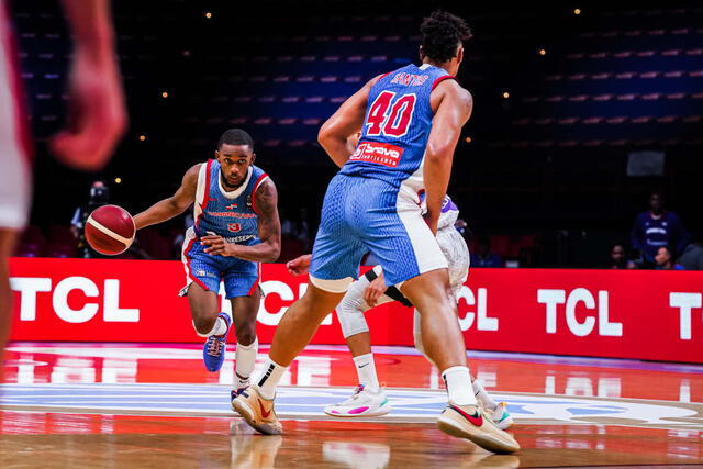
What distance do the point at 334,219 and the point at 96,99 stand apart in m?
3.84

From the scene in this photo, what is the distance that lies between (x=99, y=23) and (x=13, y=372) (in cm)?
933

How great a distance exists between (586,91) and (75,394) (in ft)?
55.2

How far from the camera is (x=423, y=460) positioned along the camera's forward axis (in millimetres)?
5718

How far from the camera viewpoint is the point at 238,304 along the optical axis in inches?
350

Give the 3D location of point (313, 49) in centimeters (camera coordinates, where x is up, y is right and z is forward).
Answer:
(305, -63, 2673)

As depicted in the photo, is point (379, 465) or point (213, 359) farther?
point (213, 359)

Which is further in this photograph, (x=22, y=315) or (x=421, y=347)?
(x=22, y=315)

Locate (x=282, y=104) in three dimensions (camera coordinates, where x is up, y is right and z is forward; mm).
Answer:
(2127, -1127, 26537)

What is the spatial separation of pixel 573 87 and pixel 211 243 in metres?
17.6

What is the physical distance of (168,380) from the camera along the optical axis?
1118 centimetres

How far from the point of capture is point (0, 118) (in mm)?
2739

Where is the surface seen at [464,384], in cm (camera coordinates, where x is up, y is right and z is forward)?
(-55, 41, 589)

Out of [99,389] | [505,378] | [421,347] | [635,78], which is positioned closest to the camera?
[421,347]

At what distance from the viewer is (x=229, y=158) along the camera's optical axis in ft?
28.3

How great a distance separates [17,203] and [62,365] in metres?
10.2

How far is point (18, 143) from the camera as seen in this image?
2.77 meters

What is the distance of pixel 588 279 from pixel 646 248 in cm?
373

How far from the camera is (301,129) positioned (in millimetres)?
26611

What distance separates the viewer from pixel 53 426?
7.05 m

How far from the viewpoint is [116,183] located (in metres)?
25.9

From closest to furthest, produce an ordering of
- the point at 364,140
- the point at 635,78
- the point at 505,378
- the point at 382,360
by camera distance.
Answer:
the point at 364,140
the point at 505,378
the point at 382,360
the point at 635,78

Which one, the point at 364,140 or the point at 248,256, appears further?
the point at 248,256
